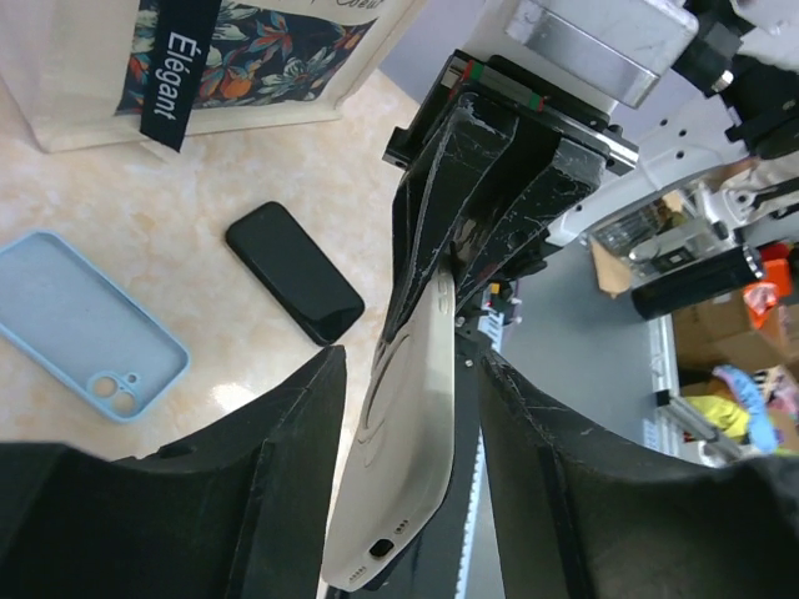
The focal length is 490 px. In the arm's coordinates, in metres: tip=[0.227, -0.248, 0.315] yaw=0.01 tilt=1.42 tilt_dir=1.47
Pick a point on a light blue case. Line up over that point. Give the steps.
Light blue case: pixel (65, 315)
Going straight down, the gripper lands at: (179, 484)
Gap right in the image ≈ -0.106 m
Gap up in the image ≈ 0.107 m
Image right, in the arm's axes = (cos(yaw), sin(yaw)) = (cos(0.01), sin(0.01)) = (1.000, 0.010)
Image up, in the arm's axes = (-sin(yaw), cos(yaw)) = (-0.010, 1.000)
Move = gap right × image right + gap up × image up = -0.106 × (1.000, 0.010) + 0.107 × (-0.010, 1.000) = (-0.107, 0.106) m
Goal = tip + move = (0.227, -0.248) + (-0.107, 0.106) = (0.120, -0.142) m
Length of the move = √((-0.107)² + 0.106²) = 0.151 m
Already lined up (within 0.02 m)? 0.151 ≥ 0.02, so no
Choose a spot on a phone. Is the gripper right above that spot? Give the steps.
Phone: pixel (270, 242)
Going straight down, the gripper lands at: (179, 484)
Gap right in the image ≈ 0.032 m
Gap up in the image ≈ 0.229 m
Image right, in the arm's axes = (cos(yaw), sin(yaw)) = (cos(0.01), sin(0.01)) = (1.000, 0.010)
Image up, in the arm's axes = (-sin(yaw), cos(yaw)) = (-0.010, 1.000)
Move = gap right × image right + gap up × image up = 0.032 × (1.000, 0.010) + 0.229 × (-0.010, 1.000) = (0.030, 0.229) m
Goal = tip + move = (0.227, -0.248) + (0.030, 0.229) = (0.257, -0.019) m
Length of the move = √(0.030² + 0.229²) = 0.231 m
Lined up (within 0.02 m)? 0.231 ≥ 0.02, so no
